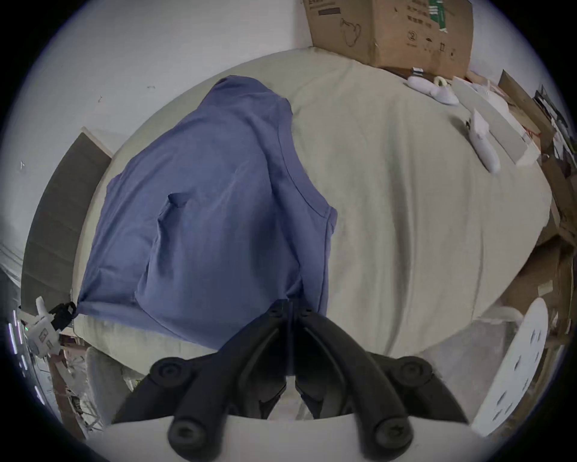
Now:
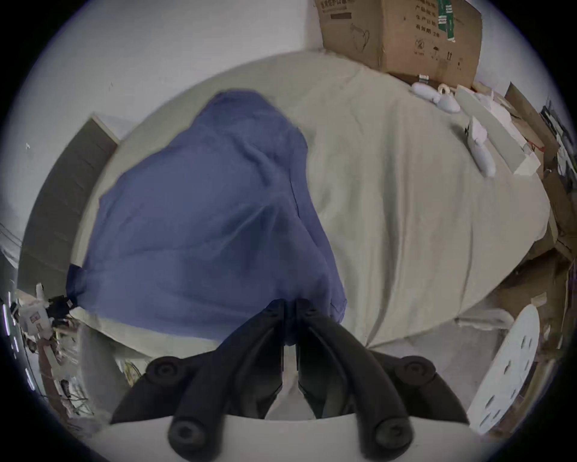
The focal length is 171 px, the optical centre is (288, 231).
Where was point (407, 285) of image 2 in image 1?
[420, 296]
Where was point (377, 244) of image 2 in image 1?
[387, 254]
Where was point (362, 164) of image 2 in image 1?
[365, 165]
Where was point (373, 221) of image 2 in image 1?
[381, 228]
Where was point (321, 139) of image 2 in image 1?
[319, 140]
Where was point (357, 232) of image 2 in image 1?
[365, 241]
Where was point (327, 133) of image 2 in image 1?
[325, 133]
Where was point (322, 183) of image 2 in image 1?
[324, 188]
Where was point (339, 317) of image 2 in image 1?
hidden
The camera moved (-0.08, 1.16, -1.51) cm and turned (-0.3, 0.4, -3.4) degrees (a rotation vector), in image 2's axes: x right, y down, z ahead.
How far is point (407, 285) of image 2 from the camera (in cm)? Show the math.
In image 1: (420, 296)
Lens distortion: too large to triangulate
Depth by eye ≈ 12.6 cm
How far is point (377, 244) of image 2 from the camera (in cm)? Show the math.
In image 1: (387, 254)
Lens distortion: too large to triangulate
Depth by eye ≈ 14.6 cm
